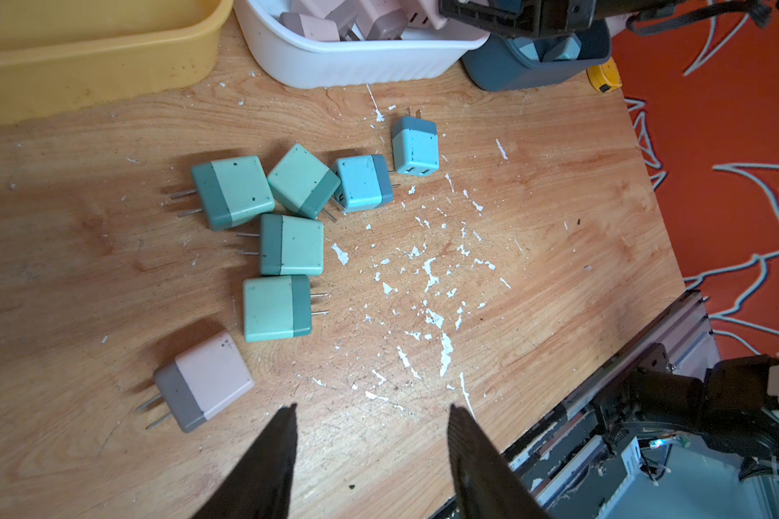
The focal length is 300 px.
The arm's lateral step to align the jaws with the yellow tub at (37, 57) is 156 mm to the left.
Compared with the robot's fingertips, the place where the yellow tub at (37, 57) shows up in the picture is higher.
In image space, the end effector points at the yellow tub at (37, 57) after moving up.
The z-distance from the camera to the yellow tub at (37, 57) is 138 mm.
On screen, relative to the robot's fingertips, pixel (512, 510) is lower.
